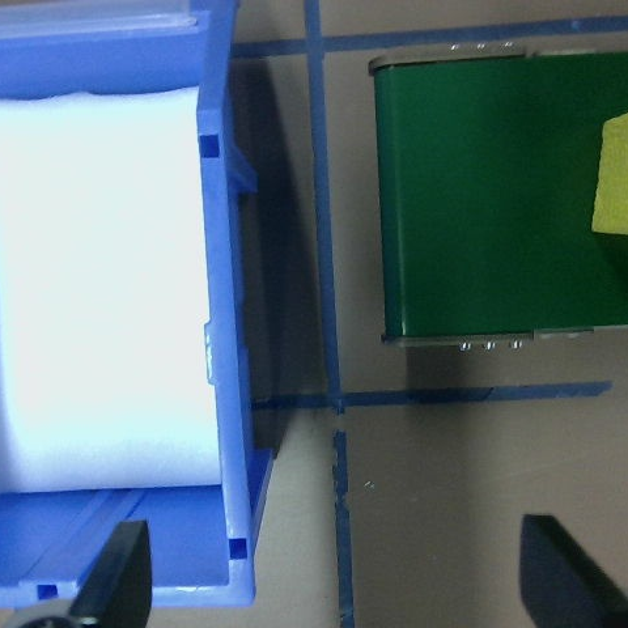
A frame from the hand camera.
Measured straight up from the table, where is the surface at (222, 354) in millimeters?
~138 millimeters
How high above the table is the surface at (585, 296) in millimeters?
~70 millimeters
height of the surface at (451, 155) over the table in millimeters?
~69 millimeters
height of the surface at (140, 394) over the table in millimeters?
~35 millimeters
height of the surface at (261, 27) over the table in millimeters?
~0 millimeters
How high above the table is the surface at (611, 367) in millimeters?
~0 millimeters
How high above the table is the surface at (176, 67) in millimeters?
~45 millimeters
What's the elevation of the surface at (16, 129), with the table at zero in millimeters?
~35 millimeters
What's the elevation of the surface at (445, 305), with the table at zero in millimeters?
~71 millimeters
